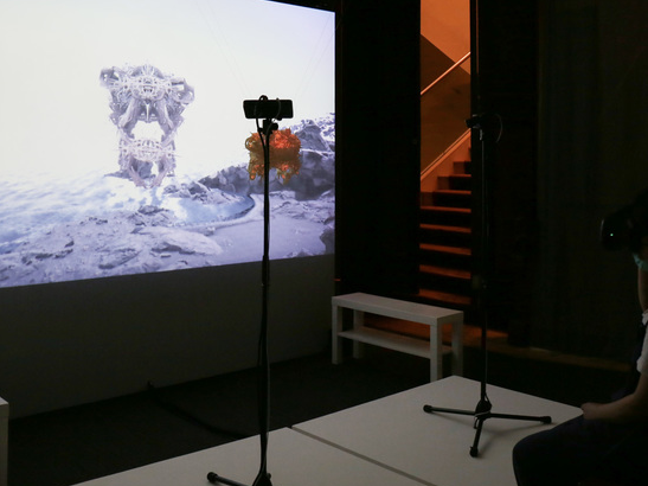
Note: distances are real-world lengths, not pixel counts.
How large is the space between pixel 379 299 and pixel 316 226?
597mm

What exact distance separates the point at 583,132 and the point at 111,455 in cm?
314

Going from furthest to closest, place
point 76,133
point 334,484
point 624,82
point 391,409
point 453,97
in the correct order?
point 453,97 → point 624,82 → point 76,133 → point 391,409 → point 334,484

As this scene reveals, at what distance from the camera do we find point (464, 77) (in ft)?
22.9

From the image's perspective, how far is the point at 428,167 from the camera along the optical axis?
6.84 m

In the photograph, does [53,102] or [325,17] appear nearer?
[53,102]

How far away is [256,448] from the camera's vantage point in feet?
8.34

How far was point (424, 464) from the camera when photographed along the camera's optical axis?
8.04ft

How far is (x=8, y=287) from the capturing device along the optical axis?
132 inches

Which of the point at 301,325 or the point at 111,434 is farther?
the point at 301,325

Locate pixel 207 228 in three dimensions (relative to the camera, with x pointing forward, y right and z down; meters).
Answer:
(4.03, -0.63, -0.08)

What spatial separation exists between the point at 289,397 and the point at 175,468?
1.49m

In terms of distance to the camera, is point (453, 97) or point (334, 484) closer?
point (334, 484)

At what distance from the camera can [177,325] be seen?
397cm

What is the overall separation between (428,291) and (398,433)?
352cm

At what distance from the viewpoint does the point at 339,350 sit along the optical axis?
177 inches

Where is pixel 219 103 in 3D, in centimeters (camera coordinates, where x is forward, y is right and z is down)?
(400, -57, -76)

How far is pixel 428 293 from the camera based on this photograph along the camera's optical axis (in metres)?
6.08

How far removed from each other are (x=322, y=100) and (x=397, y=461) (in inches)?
106

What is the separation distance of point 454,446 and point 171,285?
1.89m

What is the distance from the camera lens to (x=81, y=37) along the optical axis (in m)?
3.48

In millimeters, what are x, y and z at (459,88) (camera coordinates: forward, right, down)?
(7062, 1292, -1479)

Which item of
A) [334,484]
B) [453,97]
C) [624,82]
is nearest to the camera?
[334,484]
